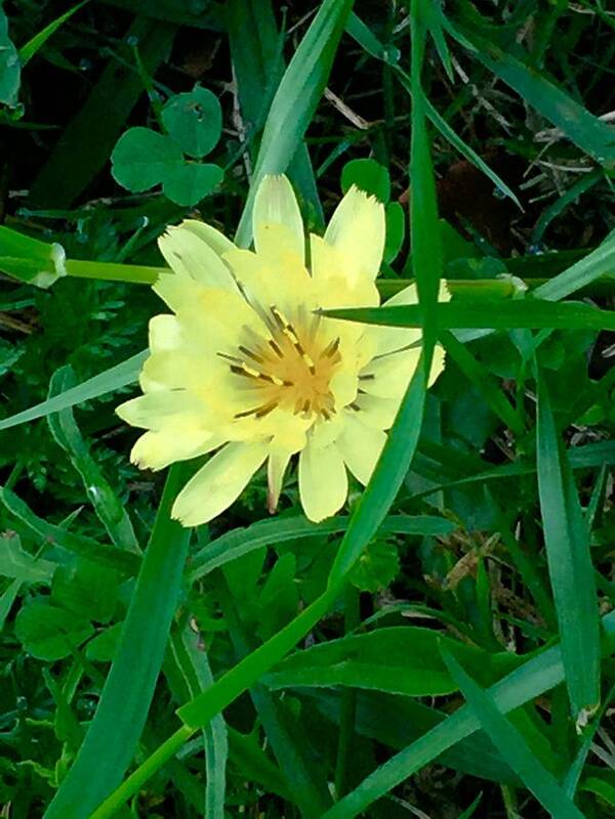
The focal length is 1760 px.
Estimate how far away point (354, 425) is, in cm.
19.6
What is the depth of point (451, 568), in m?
0.242
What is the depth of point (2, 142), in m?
0.269
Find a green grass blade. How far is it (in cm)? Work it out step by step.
Location: (567, 564)
Edges: (539, 377), (585, 721)
Apparent size = sqrt((585 - 539)^2 + (721 - 377)^2) = 347 px
Physical size: about 4.1 cm
Distance = focal length * physical size / apparent size = 1760 * 4.1 / 347 = 20.8 cm
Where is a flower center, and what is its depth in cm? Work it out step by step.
Location: (287, 368)
Edges: (231, 372), (338, 363)
Apparent size = sqrt((338 - 231)^2 + (372 - 363)^2) = 107 px
Physical size: about 1.2 cm
Distance = focal length * physical size / apparent size = 1760 * 1.2 / 107 = 19.7 cm
